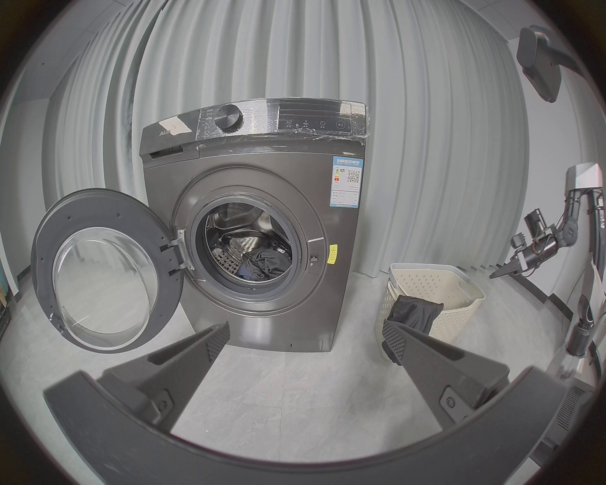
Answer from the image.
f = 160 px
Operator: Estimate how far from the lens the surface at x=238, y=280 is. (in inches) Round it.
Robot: ~22 inches
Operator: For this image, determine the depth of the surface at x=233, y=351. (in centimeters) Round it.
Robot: ~60 centimeters
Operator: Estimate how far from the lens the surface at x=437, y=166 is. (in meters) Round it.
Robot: ~0.83 meters
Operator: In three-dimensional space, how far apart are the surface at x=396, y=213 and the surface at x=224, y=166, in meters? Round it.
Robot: ~1.04 meters
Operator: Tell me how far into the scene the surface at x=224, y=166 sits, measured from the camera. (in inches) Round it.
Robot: ~13 inches
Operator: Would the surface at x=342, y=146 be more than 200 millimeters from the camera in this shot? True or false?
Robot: true
